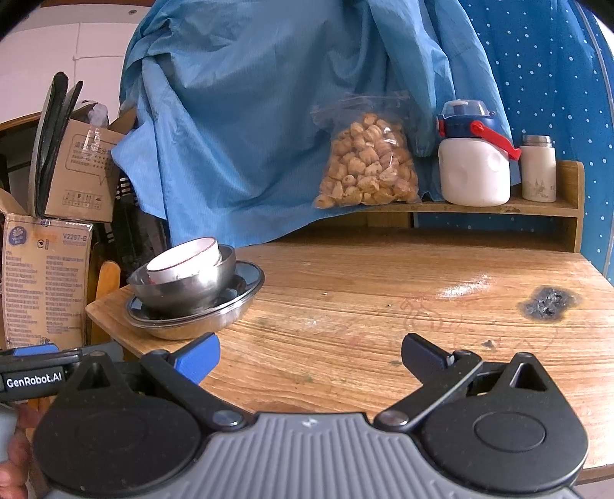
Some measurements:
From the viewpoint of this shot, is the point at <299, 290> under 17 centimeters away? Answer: nope
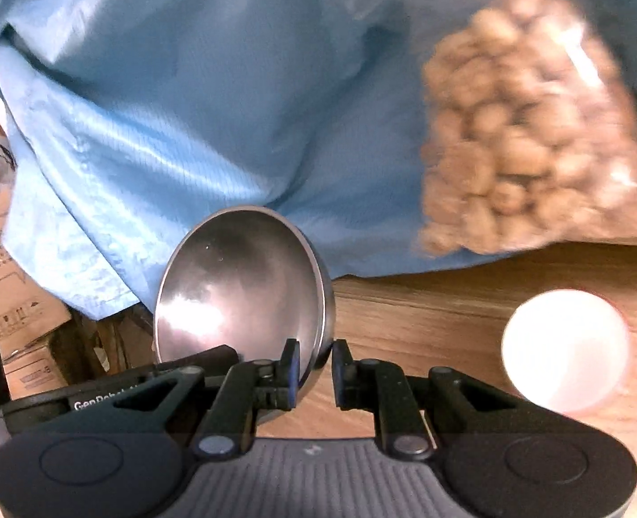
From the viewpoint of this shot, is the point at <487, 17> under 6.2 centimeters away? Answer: nope
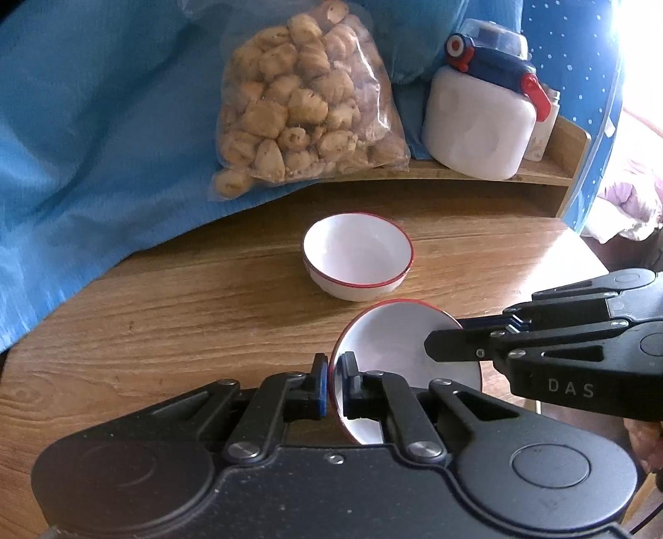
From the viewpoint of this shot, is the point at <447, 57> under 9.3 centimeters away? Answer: nope
